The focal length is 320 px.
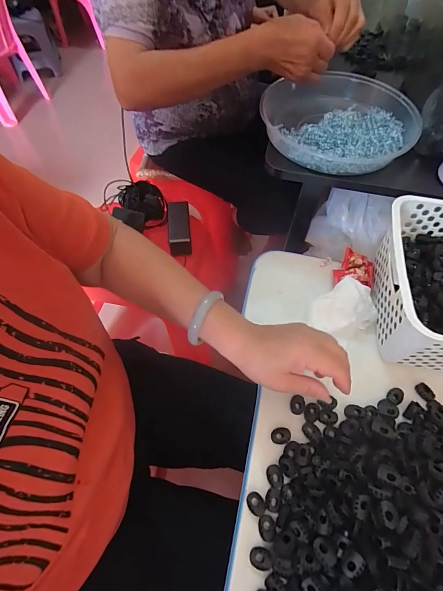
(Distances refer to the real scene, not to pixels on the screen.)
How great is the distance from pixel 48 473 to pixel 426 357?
408 millimetres

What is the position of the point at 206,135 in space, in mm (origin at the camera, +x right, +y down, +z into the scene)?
(-38, -394, 781)

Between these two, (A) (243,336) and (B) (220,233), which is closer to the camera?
(A) (243,336)

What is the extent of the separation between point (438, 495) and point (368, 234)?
0.350 m

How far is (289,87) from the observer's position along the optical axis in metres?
0.585

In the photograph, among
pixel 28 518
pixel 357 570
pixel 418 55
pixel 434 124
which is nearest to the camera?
pixel 28 518

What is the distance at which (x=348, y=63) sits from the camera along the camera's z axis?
0.672 meters

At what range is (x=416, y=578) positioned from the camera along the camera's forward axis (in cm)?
26.3

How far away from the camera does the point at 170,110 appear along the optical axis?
2.381 feet

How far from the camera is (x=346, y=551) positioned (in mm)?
281

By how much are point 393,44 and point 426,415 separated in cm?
76.5

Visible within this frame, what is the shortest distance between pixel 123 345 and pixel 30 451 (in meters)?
0.288

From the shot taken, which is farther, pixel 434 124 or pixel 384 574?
pixel 434 124

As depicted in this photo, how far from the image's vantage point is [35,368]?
270mm

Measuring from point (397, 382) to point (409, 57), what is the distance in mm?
668

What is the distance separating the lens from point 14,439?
0.829ft

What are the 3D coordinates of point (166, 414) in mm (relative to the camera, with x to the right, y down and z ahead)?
(-92, 200, 534)

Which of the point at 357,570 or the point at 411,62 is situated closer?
the point at 357,570

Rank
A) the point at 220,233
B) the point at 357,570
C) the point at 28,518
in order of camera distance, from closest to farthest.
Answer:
the point at 28,518 → the point at 357,570 → the point at 220,233

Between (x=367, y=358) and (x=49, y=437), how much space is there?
14.94 inches

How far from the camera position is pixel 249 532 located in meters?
0.317

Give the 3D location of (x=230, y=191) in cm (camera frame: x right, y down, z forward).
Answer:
(2.4, -27.4, 83.6)

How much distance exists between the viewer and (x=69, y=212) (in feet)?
1.123
